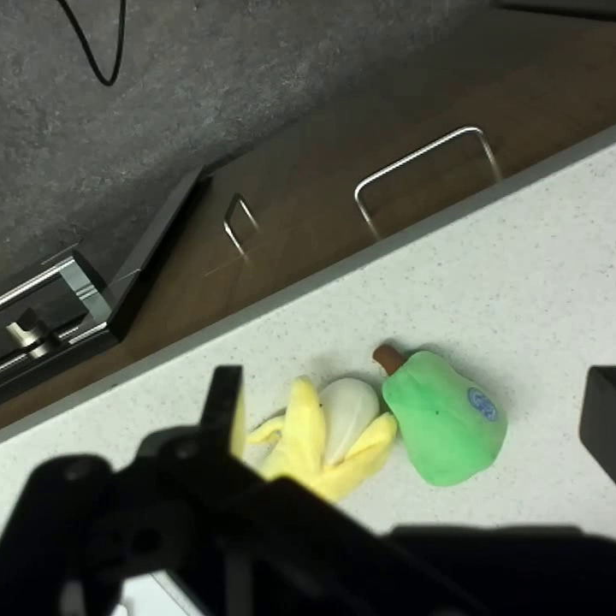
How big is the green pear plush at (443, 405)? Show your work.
Physical span ≈ 8.1 cm
Opposite edges: (421, 351), (472, 474)
Span in pixels = sqrt((472 - 421)^2 + (474 - 351)^2) = 133 px
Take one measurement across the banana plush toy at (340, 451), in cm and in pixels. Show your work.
Physical span ≈ 7.2 cm
Opposite edges: (287, 407), (369, 475)
Span in pixels = sqrt((369 - 287)^2 + (475 - 407)^2) = 107 px
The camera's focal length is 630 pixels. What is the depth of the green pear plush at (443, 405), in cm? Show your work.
Distance = focal length * physical span / span in pixels = 630 * 8.1 / 133 = 38.4 cm
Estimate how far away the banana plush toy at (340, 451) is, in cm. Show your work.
Distance = focal length * physical span / span in pixels = 630 * 7.2 / 107 = 42.4 cm
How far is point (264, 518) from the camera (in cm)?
9.0
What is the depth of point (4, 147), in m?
1.302
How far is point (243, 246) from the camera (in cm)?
63.0
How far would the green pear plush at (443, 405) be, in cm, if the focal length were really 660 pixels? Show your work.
Distance = focal length * physical span / span in pixels = 660 * 8.1 / 133 = 40.2 cm
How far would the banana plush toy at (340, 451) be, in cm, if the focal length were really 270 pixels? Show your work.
Distance = focal length * physical span / span in pixels = 270 * 7.2 / 107 = 18.2 cm
